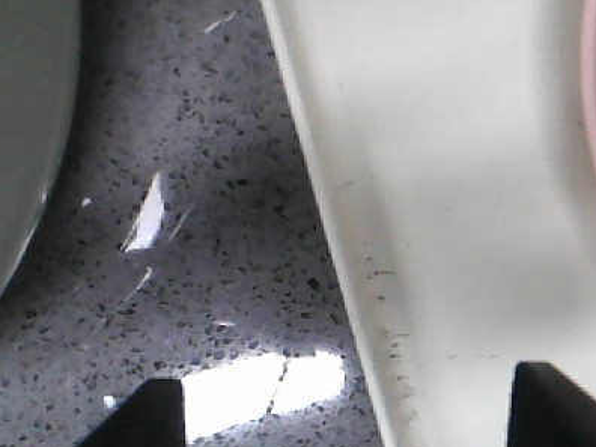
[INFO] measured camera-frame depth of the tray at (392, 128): 0.197 m
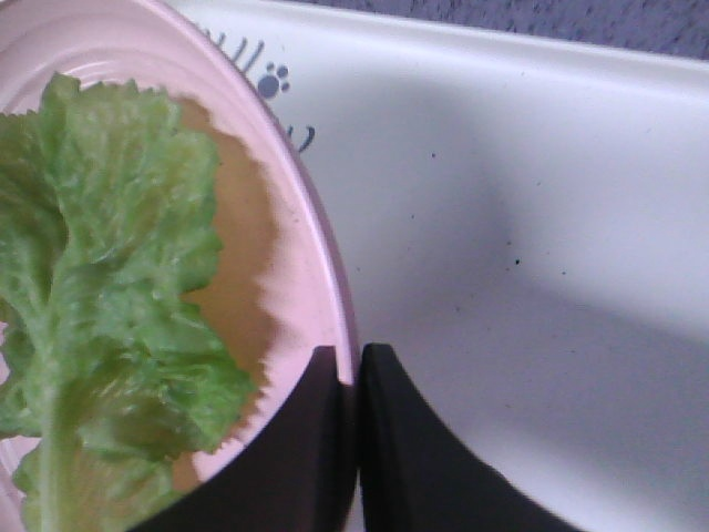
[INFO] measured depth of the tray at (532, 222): 0.208 m
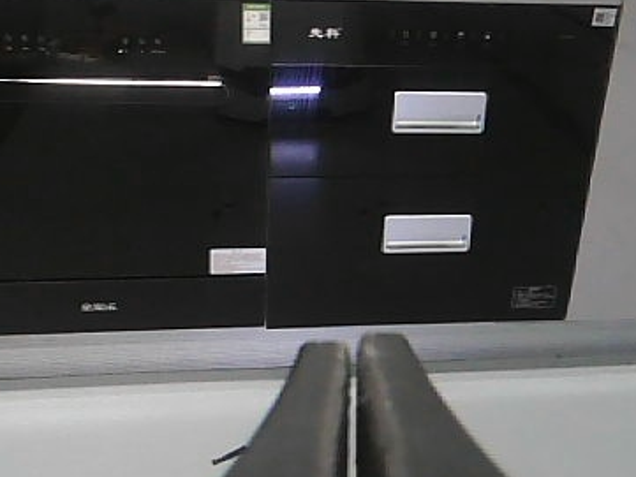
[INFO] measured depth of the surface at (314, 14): 1.389 m
